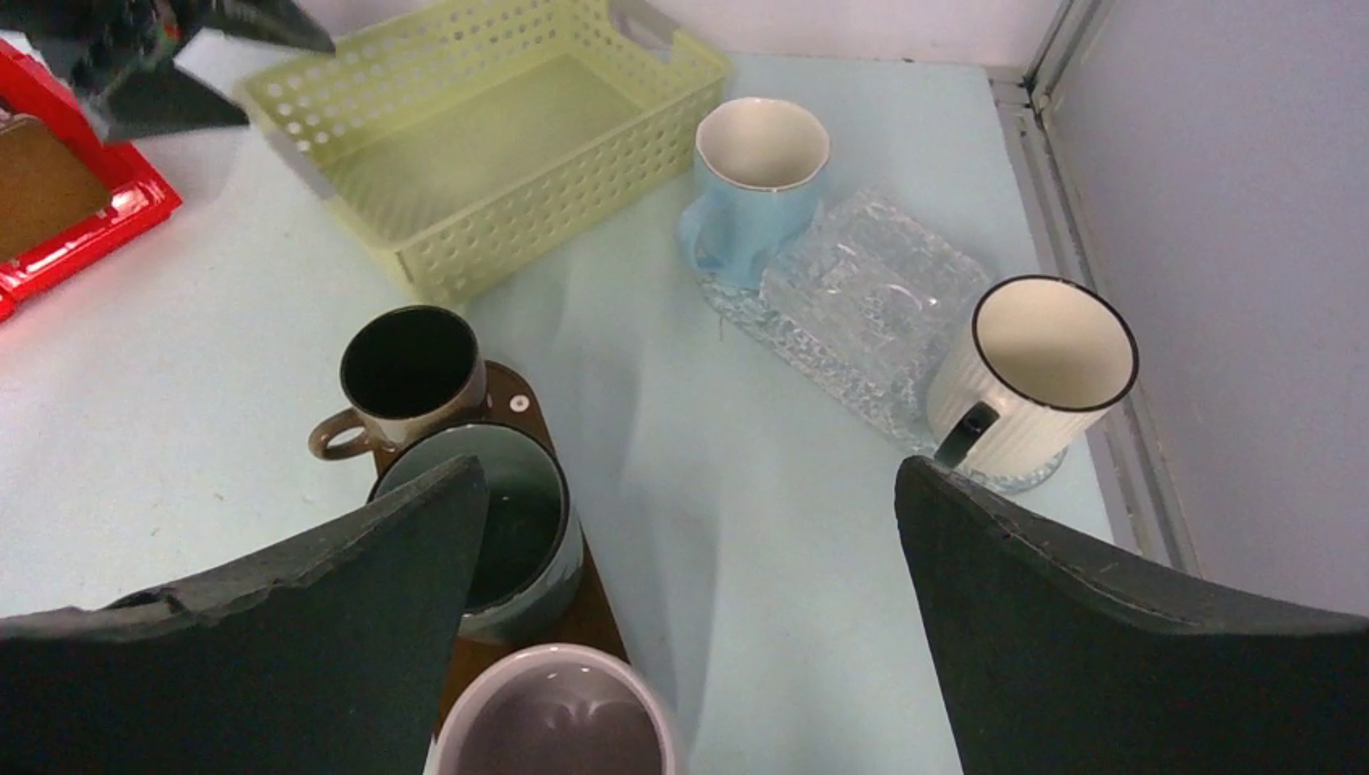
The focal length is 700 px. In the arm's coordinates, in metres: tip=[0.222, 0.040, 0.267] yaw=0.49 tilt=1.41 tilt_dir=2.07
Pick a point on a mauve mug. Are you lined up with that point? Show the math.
Mauve mug: at (557, 711)
Going straight down, the gripper lands at: (694, 663)
Offset right in the image ≈ -0.065 m
Offset up in the image ≈ -0.028 m
Image right, in the arm's axes = (cos(yaw), sin(yaw)) = (cos(0.49), sin(0.49)) = (0.882, 0.471)
Image up, in the arm's axes = (-sin(yaw), cos(yaw)) = (-0.471, 0.882)
Move = offset right × image right + offset up × image up = -0.065 × (0.882, 0.471) + (-0.028) × (-0.471, 0.882) = (-0.044, -0.055) m
Goal = tip + move = (0.222, 0.040) + (-0.044, -0.055) = (0.178, -0.015) m
Distance to move = √((-0.044)² + (-0.055)²) = 0.070 m
Lined up (within 0.02 m)? 0.070 ≥ 0.02, so no
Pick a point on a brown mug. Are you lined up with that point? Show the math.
Brown mug: at (415, 378)
Going straight down, the gripper lands at: (694, 663)
Offset right in the image ≈ -0.151 m
Offset up in the image ≈ 0.133 m
Image right, in the arm's axes = (cos(yaw), sin(yaw)) = (cos(0.49), sin(0.49)) = (0.882, 0.471)
Image up, in the arm's axes = (-sin(yaw), cos(yaw)) = (-0.471, 0.882)
Move = offset right × image right + offset up × image up = -0.151 × (0.882, 0.471) + 0.133 × (-0.471, 0.882) = (-0.196, 0.046) m
Goal = tip + move = (0.222, 0.040) + (-0.196, 0.046) = (0.026, 0.086) m
Distance to move = √((-0.196)² + 0.046²) = 0.201 m
Lined up (within 0.02 m)? 0.201 ≥ 0.02, so no
